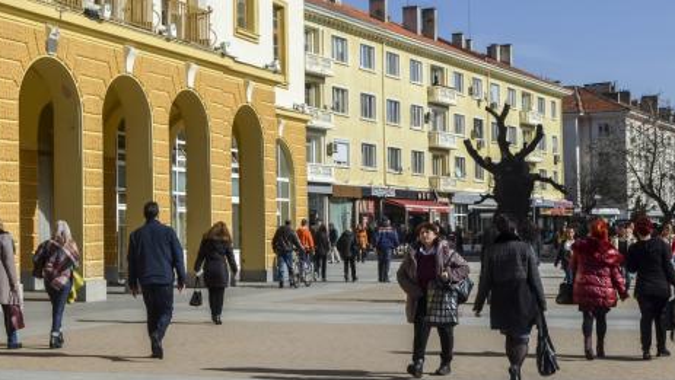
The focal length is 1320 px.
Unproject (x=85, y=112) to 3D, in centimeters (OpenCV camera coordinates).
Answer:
(-482, -148, 2516)

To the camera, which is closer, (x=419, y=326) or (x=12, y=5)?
(x=419, y=326)

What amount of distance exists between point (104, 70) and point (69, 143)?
1730mm

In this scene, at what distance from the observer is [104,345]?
649 inches

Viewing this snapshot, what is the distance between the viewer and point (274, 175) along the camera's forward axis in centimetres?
3444

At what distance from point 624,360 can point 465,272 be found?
309 cm

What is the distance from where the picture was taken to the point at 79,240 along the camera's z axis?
25.0 meters

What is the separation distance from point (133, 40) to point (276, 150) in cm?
886

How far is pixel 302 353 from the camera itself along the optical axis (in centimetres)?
1542

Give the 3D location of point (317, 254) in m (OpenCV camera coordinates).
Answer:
(-0.55, 1.72, 35.52)

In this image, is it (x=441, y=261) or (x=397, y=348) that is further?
(x=397, y=348)

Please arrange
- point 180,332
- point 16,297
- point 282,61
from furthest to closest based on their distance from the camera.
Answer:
1. point 282,61
2. point 180,332
3. point 16,297

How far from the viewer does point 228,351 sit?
15680mm

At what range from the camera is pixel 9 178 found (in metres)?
22.6

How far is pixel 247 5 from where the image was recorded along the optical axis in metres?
33.7

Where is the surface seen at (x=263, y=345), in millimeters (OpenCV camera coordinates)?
(-922, 1933, 16383)

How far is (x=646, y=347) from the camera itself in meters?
14.8

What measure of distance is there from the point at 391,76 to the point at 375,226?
16303 mm

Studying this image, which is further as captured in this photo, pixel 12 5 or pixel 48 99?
pixel 48 99

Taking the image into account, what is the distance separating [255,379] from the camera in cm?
1284

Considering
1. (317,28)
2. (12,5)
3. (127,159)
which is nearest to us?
(12,5)

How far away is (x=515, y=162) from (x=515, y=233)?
46.2 ft

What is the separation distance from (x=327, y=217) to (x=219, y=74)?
36.9 meters
